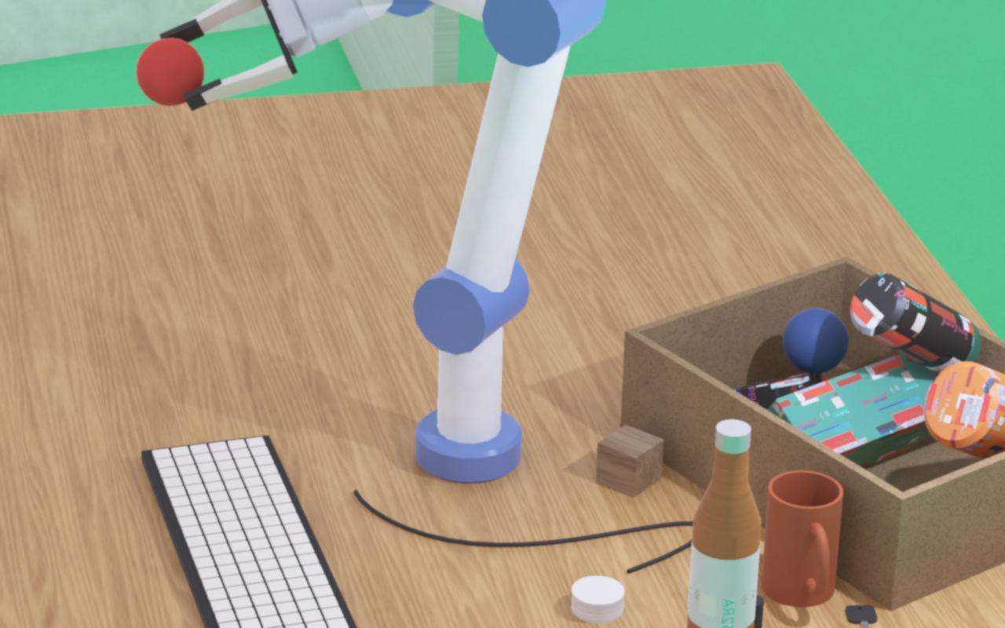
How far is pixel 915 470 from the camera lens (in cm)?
302.4

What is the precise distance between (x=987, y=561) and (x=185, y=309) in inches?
37.40

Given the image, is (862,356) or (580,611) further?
(862,356)

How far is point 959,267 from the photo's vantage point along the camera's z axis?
4.88m

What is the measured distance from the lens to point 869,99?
5.48 m

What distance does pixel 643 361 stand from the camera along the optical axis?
3.01 meters

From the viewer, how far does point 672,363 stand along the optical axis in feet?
9.76

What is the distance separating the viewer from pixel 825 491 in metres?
2.81

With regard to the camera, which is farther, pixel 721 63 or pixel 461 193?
pixel 721 63

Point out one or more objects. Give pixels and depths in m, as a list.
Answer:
- keyboard (243, 537): 2.855 m
- mug (802, 538): 2.767 m

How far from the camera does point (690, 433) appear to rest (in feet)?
9.78

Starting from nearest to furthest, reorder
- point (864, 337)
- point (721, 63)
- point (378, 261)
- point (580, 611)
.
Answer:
point (580, 611), point (864, 337), point (378, 261), point (721, 63)

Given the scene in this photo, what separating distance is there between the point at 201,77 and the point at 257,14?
2735 mm

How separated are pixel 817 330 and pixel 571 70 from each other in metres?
2.58

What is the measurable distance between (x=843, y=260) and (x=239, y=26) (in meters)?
2.72

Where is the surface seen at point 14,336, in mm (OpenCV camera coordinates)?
(-523, 24, 3241)

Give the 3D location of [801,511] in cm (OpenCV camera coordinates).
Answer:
(27.2, 18.0, 275.4)

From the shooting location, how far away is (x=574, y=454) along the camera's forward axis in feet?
9.99
